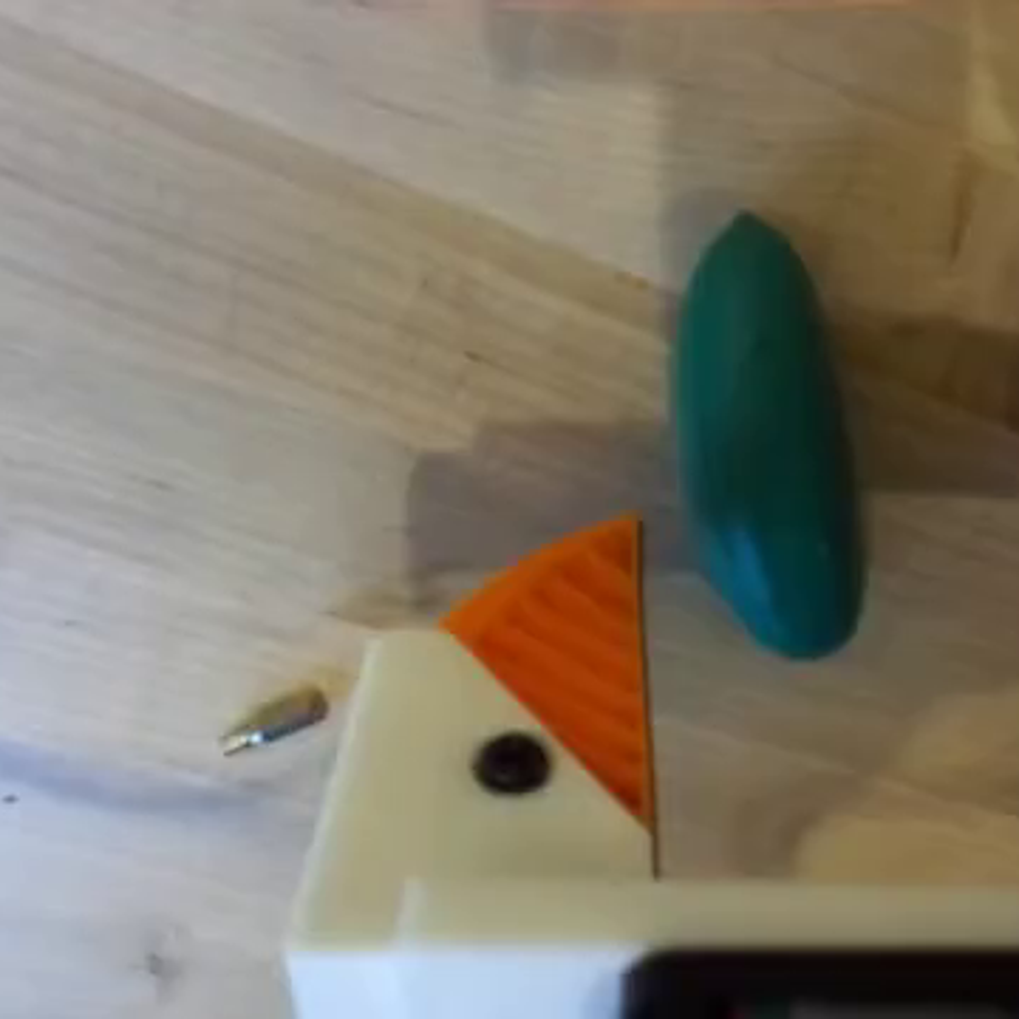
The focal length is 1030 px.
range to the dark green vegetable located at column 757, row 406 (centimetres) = 19
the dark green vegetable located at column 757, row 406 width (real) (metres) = 0.03
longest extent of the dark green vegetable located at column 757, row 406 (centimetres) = 9
